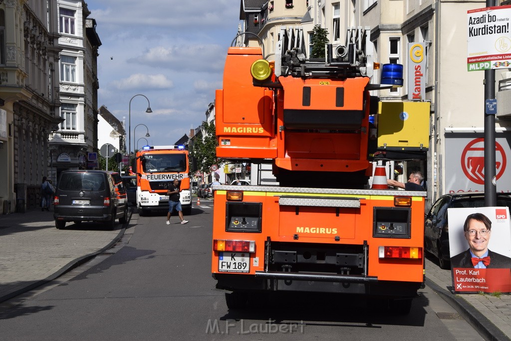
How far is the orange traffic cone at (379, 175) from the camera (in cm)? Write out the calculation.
Opposite edges: (379, 165), (379, 189)
True span: about 29.6 cm
Span in pixels = 189 - 165 = 24 px
Focal length: about 670 px
Distance = focal length * true span / span in pixels = 670 * 29.6 / 24 = 826.3 cm
